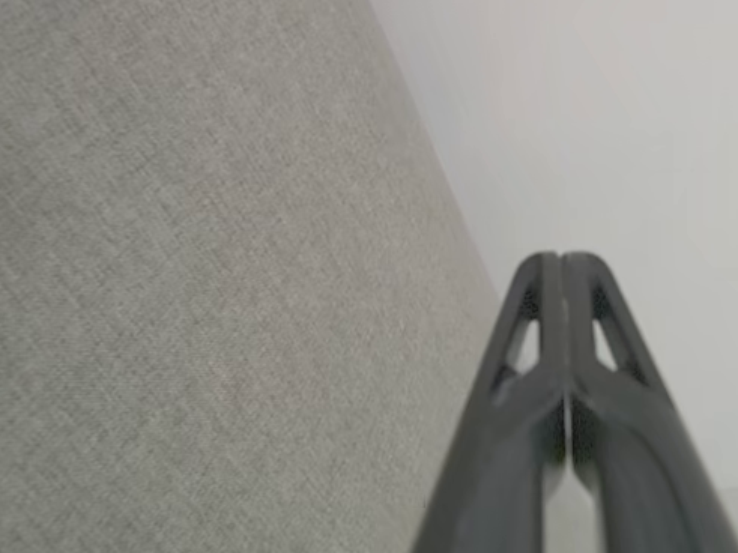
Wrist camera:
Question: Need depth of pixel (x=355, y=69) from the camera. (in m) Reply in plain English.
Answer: Seen from the camera, pixel (x=355, y=69) lies at a depth of 0.339 m.

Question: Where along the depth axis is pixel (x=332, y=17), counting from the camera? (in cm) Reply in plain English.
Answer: The distance from the camera to pixel (x=332, y=17) is 33.2 cm.

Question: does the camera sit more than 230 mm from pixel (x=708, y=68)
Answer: Yep.

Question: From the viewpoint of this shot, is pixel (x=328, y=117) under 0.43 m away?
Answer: Yep.

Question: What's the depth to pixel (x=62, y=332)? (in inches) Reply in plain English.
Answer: From where the picture was taken, pixel (x=62, y=332) is about 7.7 in away.

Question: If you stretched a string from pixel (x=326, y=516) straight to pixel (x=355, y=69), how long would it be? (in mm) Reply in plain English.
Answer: distance from pixel (x=326, y=516) to pixel (x=355, y=69) is roughly 186 mm

